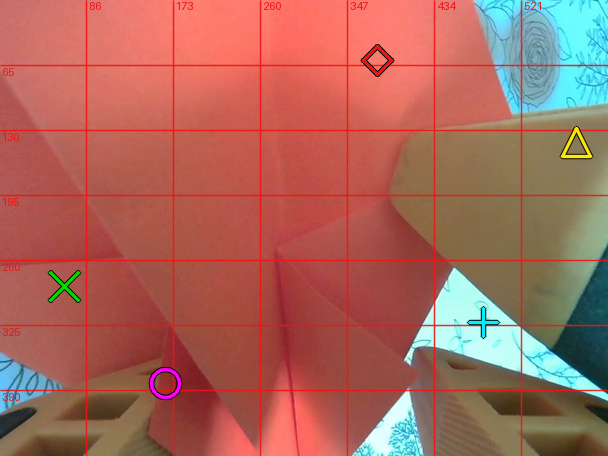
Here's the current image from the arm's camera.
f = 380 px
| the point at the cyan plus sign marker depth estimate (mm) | 163 |
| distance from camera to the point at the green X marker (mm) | 71 |
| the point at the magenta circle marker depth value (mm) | 61 |
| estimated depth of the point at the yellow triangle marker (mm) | 50 |
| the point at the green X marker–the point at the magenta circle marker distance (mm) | 29 |
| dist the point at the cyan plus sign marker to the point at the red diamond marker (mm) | 135 |
